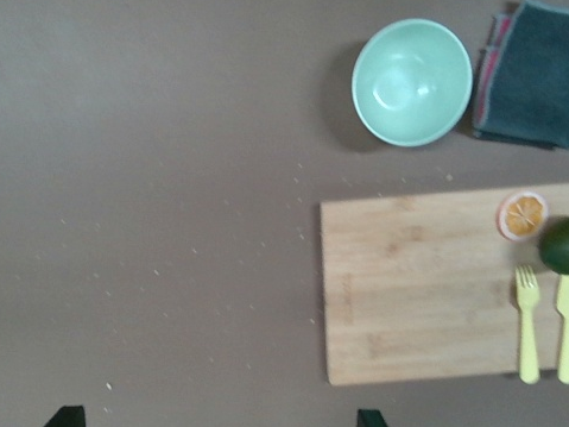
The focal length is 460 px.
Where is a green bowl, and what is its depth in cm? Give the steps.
Position in the image: (412, 71)
Edge pixels: (412, 19), (412, 145)
Size in pixels = 145 - 19 = 126 px
Actual size ≈ 12.1 cm
Distance from the camera = focal length · actual size / size in pixels = 460 · 12.1 / 126 = 44.2 cm
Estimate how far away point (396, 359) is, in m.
0.58
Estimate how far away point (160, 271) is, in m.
0.57
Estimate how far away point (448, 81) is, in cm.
47.2
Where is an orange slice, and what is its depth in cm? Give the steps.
Position in the image: (523, 212)
Edge pixels: (498, 216), (548, 216)
Size in pixels = 548 - 498 = 50 px
Actual size ≈ 5.8 cm
Distance from the camera = focal length · actual size / size in pixels = 460 · 5.8 / 50 = 53.4 cm
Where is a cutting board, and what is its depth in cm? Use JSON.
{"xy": [421, 305], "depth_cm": 56.1}
